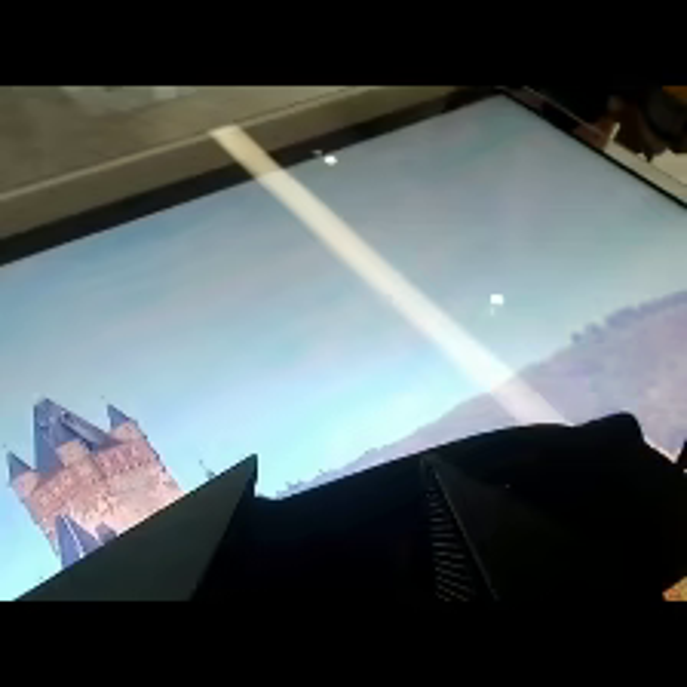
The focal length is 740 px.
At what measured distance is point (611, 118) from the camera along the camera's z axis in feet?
3.376

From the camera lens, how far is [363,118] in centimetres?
100.2

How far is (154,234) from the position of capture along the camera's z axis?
80.9 cm

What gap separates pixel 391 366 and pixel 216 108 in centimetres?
46.5

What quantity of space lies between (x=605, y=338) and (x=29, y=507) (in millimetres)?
553

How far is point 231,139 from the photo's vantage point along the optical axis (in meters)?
0.945

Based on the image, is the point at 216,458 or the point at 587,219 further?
the point at 587,219

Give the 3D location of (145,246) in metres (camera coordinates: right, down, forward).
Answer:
(-0.188, -0.117, 0.795)

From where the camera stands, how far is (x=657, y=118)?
992mm

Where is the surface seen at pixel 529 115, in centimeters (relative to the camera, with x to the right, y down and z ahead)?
(29.3, -33.8, 103.2)

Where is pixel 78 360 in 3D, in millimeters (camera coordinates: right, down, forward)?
(-223, 5, 680)

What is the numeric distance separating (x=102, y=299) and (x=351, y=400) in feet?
0.897

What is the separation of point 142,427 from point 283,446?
122mm

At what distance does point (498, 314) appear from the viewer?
752mm

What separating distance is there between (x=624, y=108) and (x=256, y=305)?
2.063 ft

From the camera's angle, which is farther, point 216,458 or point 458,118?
point 458,118

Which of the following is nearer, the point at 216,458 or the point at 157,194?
the point at 216,458

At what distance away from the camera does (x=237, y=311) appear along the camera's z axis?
0.735 meters

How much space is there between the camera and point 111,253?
785mm

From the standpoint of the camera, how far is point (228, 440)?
0.628 meters

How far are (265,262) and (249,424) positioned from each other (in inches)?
8.58
